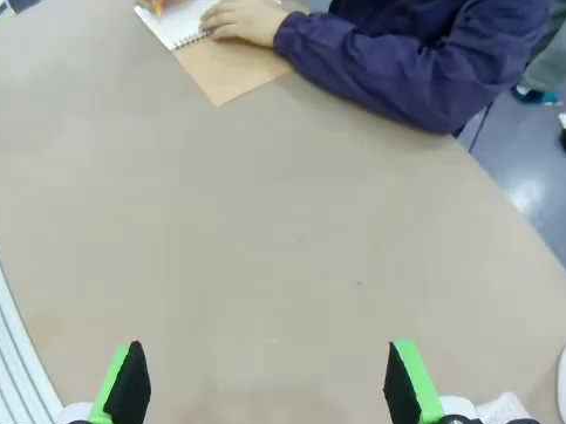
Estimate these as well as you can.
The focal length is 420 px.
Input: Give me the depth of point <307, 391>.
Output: 40.7 cm.
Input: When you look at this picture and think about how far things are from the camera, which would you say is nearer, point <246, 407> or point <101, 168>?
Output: Point <246, 407>.
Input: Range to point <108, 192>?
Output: 49.1 cm.
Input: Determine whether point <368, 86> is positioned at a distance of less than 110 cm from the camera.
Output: Yep.
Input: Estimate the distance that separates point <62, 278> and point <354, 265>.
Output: 33.5 cm.
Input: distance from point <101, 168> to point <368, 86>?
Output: 35.6 cm.
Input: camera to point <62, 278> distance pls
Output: 44.0 cm.
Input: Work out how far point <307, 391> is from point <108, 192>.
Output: 32.7 cm.
